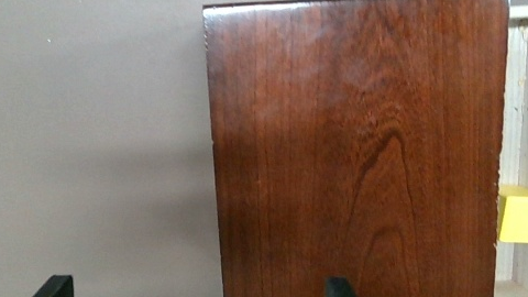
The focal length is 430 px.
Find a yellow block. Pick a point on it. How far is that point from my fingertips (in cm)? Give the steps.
Where the fingertips would meet: at (199, 287), depth ≈ 16.4 cm
Yellow block: at (525, 209), depth ≈ 43.6 cm
Forward = object depth - fingertip depth = 43.6 - 16.4 = 27.2 cm
Right of the fingertips ≈ 31.8 cm
Down from the fingertips ≈ 2.4 cm
Total distance = sqrt(forward^2 + right^2 + down^2) = sqrt(27.2^2 + 31.8^2 + 2.4^2) = 41.9 cm
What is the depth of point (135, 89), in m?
0.55
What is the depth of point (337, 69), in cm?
35.2
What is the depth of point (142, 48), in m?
0.54
